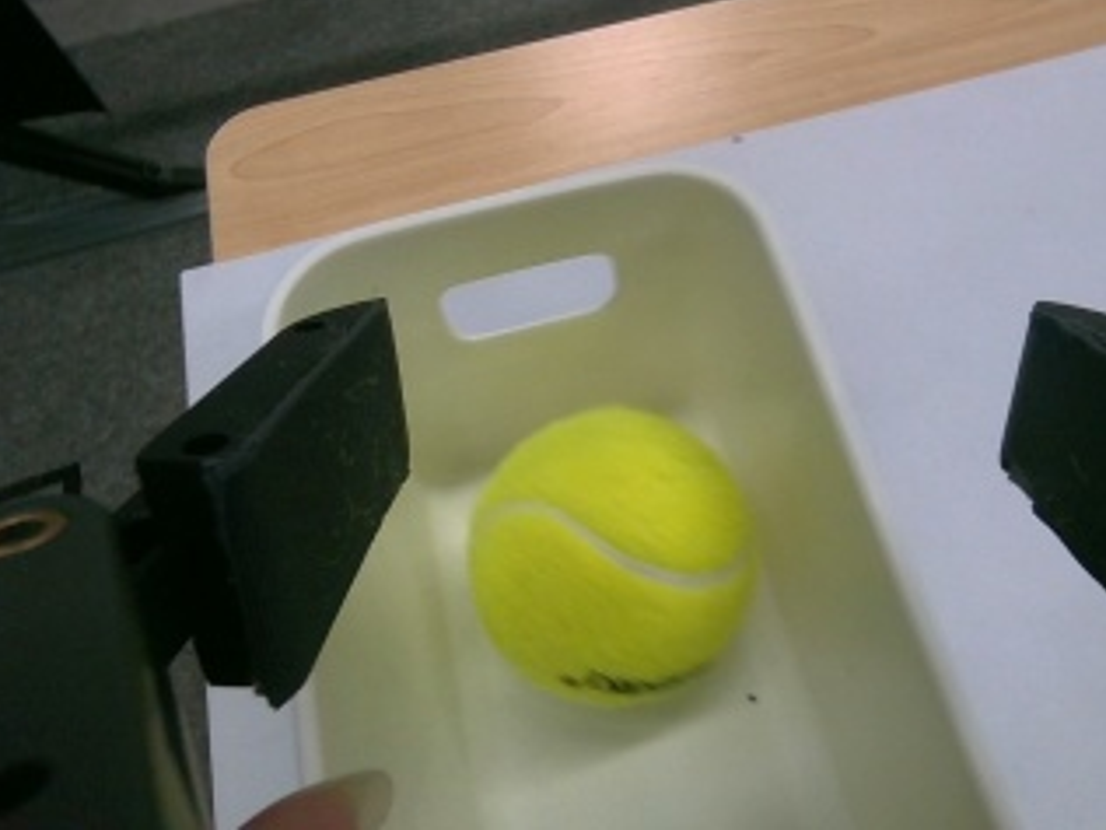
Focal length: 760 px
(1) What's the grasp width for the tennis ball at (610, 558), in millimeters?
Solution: 66 mm.
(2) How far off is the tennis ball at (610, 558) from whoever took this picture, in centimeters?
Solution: 16 cm.
